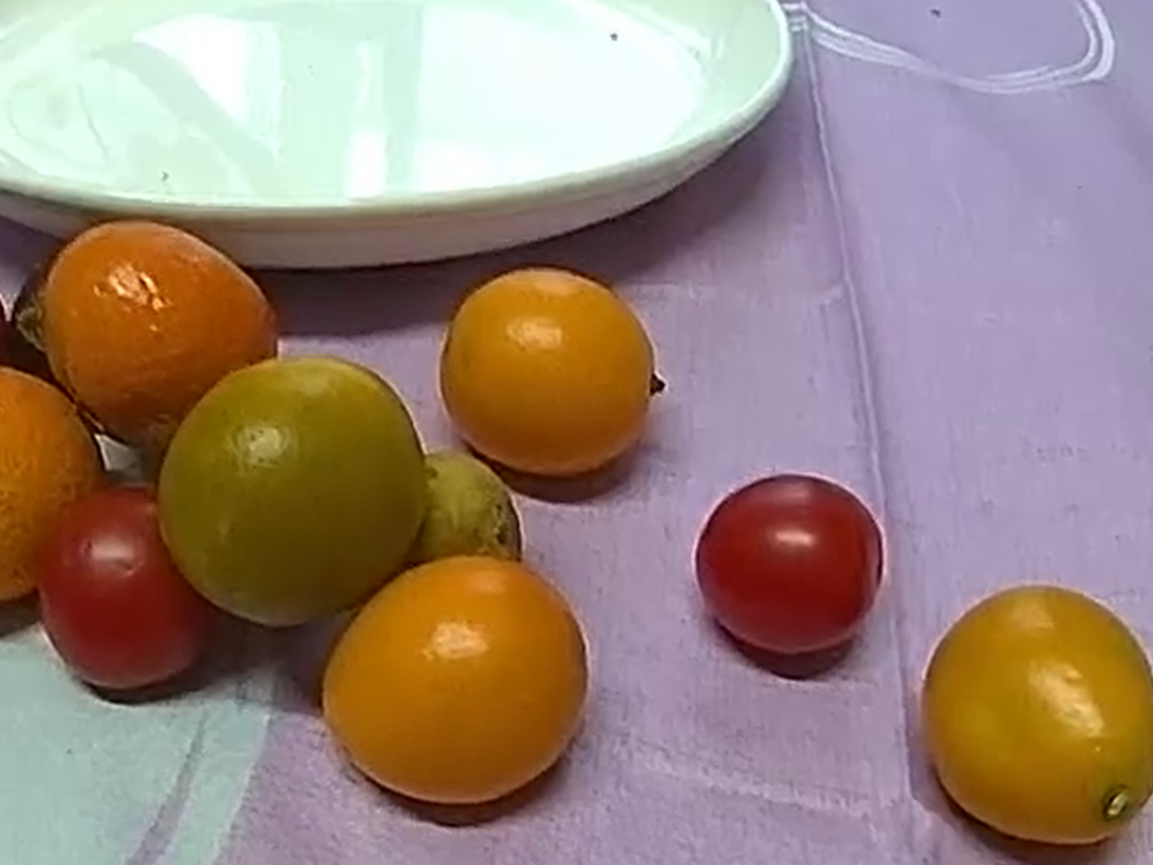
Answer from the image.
Should a gripper that must stay clear of the cherry tomato seen at (x=792, y=565) avoid moving left from the orange kumquat, as seen by the camera? Answer: yes
If the red tomato seen at (x=123, y=585) and the cherry tomato seen at (x=792, y=565) got mixed up and traded places, where would the red tomato seen at (x=123, y=585) sit relative to the cherry tomato seen at (x=792, y=565) afterward, right or left? Answer: right
Imagine wiping the image blank with a sideways stroke beginning at the left border. Does the orange kumquat vanish ahead of the centre point? Answer: no
